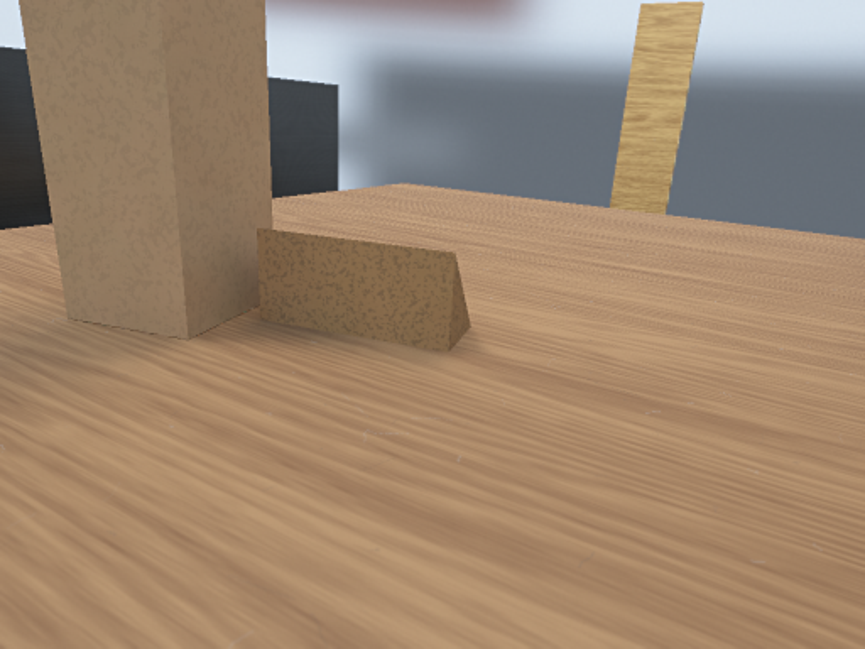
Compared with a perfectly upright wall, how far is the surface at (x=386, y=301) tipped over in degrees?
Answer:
0
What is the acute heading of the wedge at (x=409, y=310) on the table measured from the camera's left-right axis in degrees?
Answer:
19
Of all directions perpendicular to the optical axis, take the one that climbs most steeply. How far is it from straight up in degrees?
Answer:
19
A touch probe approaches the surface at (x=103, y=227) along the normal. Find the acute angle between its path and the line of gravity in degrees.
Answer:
90
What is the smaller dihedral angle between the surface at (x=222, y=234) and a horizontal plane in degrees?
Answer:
90
